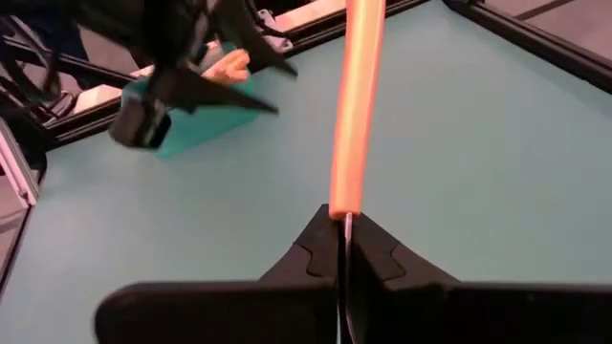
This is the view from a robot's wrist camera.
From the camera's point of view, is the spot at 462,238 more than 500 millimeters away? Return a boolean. false
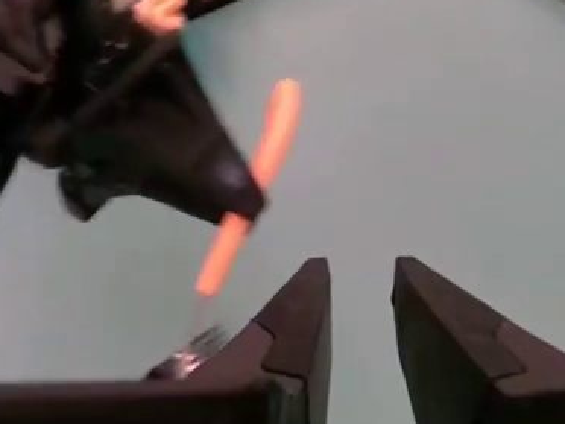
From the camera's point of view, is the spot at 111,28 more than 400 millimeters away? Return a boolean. false
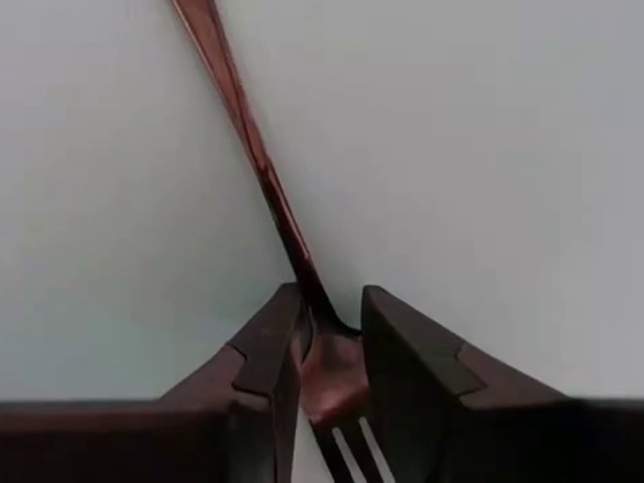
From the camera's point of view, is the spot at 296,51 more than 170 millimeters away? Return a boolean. false
